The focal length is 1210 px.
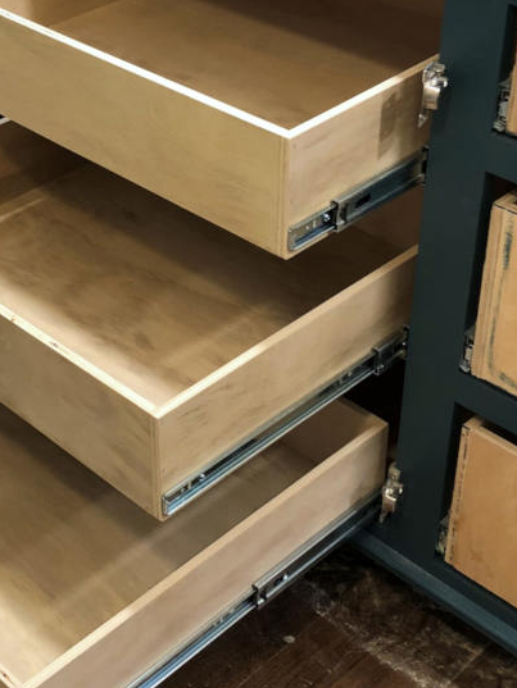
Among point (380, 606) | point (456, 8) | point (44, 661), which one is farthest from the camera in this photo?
point (380, 606)

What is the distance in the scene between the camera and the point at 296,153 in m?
1.00

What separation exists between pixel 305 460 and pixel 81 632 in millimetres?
338

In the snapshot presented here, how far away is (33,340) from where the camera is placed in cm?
112

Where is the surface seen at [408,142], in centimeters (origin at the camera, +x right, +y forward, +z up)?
(14, 112, 19)

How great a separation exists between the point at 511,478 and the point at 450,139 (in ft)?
1.11

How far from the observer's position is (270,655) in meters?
1.38

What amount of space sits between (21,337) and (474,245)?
426 mm

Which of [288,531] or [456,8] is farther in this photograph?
[288,531]

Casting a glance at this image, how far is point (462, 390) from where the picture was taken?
1.20 meters

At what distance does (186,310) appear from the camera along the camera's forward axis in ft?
4.43

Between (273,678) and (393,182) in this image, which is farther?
(273,678)

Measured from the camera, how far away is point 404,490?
1339mm

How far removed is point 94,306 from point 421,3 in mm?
526

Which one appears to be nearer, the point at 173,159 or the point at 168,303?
the point at 173,159

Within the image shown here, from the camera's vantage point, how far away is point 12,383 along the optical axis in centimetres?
119

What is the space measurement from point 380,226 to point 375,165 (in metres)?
0.48

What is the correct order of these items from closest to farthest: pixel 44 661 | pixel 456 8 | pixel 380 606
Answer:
pixel 456 8
pixel 44 661
pixel 380 606

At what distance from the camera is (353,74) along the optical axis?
134 centimetres

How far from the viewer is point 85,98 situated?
3.80 feet

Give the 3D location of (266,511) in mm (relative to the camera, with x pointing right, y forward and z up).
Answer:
(6, 1186, -161)

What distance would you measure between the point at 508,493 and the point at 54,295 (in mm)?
531

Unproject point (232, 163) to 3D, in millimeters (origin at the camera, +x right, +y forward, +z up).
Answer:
(-22, 1051, 158)
